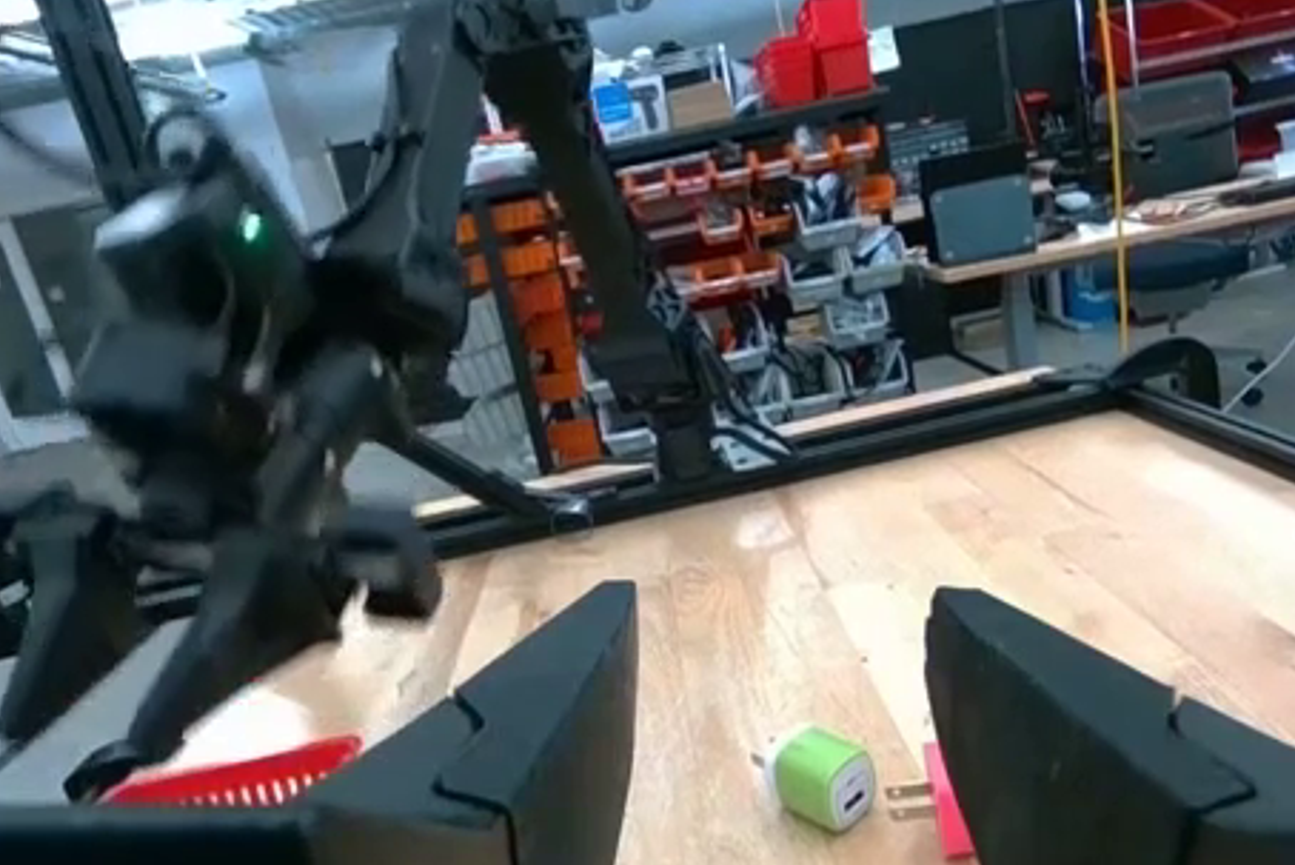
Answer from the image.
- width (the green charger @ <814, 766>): 43 millimetres
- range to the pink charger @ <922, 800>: 362 millimetres
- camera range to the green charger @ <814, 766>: 359 millimetres
